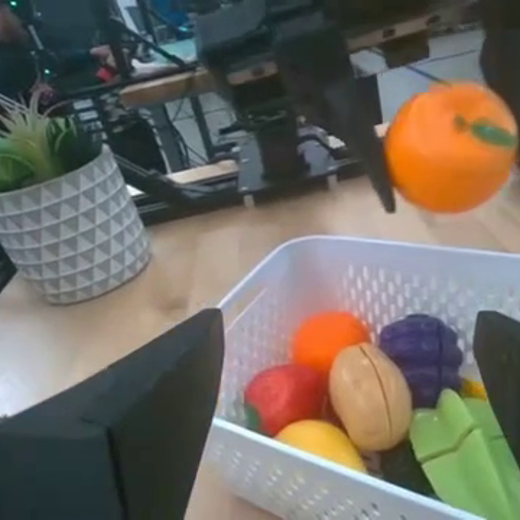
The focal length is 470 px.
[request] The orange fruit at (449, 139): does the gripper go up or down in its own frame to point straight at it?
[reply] Up
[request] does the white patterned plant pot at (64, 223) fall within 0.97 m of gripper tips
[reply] Yes
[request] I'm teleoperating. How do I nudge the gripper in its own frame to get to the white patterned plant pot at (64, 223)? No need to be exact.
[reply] Left: 0.24 m; down: 0.07 m; forward: 0.32 m
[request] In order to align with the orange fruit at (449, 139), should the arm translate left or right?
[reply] Right
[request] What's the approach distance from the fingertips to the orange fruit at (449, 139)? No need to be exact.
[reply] 0.09 m
